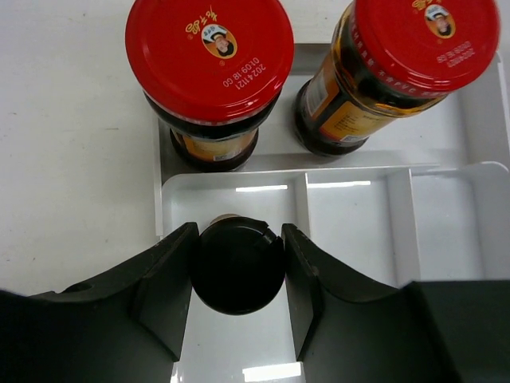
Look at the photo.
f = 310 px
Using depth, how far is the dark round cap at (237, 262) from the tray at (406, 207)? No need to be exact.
about 17 cm
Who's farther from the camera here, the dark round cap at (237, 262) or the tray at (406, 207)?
the tray
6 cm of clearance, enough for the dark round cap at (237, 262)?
yes
